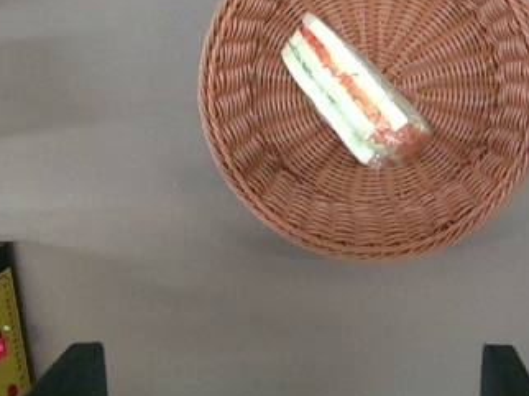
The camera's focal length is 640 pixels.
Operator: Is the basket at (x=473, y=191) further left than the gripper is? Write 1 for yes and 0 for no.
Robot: 0
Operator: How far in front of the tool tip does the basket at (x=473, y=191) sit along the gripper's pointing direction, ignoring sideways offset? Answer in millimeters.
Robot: 398
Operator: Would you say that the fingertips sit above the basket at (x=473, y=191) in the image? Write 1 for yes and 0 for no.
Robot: 0
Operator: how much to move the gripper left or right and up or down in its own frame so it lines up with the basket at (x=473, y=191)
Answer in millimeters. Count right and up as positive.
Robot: 128, -51
